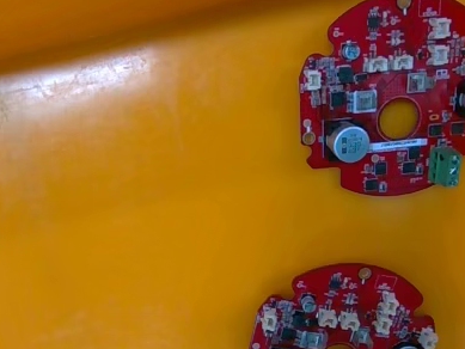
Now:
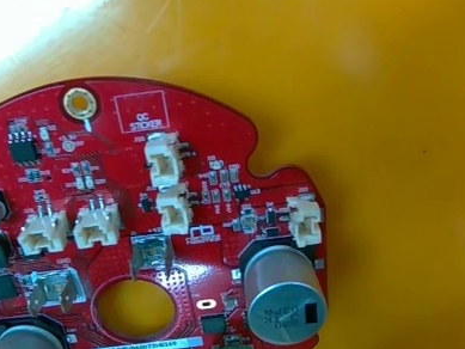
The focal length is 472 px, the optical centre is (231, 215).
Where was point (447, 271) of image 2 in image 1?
out of view
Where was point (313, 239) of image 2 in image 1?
[431, 348]
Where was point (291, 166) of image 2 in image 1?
[428, 316]
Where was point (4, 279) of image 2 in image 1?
[292, 331]
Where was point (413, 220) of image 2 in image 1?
[460, 348]
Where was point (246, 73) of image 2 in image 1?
[415, 270]
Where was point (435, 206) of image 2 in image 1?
out of view
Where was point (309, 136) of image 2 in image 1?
[430, 301]
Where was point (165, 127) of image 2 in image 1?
[390, 290]
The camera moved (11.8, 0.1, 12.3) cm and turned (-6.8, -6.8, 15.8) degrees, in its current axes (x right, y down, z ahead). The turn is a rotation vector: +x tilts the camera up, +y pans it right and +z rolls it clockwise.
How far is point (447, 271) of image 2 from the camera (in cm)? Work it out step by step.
In image 1: out of view, so can't triangulate
Depth ≈ 11.9 cm
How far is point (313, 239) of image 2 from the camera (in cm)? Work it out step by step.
In image 1: (431, 348)
Lens distortion: small
Corrected for the turn = (431, 348) rotated by (6.8, 6.8, -15.8) degrees = (518, 227)
Shift in x = 518 - 313 = 205 px
Pixels from centre = 518 - 231 = 287 px
Depth = (focal length * move right - pixels from centre * move ahead) / shift = (472 * 11.8 - 287 * 12.3) / 205 = (5569.6 - 3530.1) / 205 = 2039.5 / 205 = 9.9 cm
